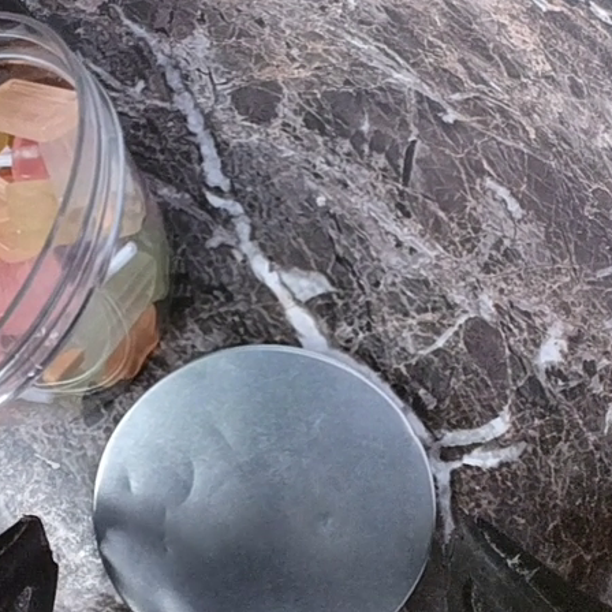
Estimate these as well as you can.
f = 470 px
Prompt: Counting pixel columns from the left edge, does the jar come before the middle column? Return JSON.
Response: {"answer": "yes"}

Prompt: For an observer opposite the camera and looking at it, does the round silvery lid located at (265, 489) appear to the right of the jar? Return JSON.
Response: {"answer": "no"}

